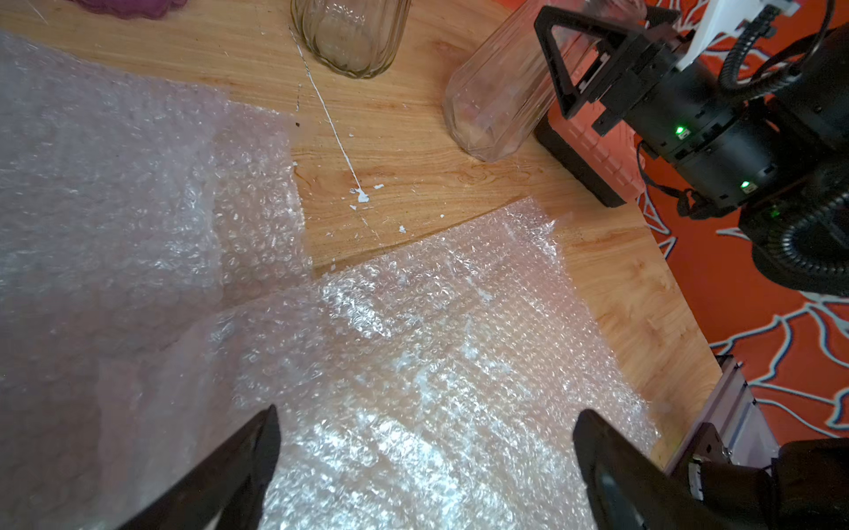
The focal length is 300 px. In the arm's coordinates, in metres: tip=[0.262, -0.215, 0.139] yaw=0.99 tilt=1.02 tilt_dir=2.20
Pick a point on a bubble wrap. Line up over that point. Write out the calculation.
Bubble wrap: at (431, 365)
Where the gripper would land: (335, 419)
Error right in the image ≈ 0.069 m
Error up in the image ≈ 0.035 m
Image right, in the arm's axes = (cos(yaw), sin(yaw)) = (cos(0.99), sin(0.99)) = (0.549, 0.836)
Image up, in the arm's axes = (-sin(yaw), cos(yaw)) = (-0.836, 0.549)
Move = error right × image right + error up × image up = 0.069 × (0.549, 0.836) + 0.035 × (-0.836, 0.549) = (0.009, 0.077) m
New position = tip + move = (0.262, -0.215) + (0.009, 0.077) = (0.271, -0.138) m
Length of the move = √(0.009² + 0.077²) = 0.078 m
Lined up already (within 0.02 m)? 0.078 ≥ 0.02, so no
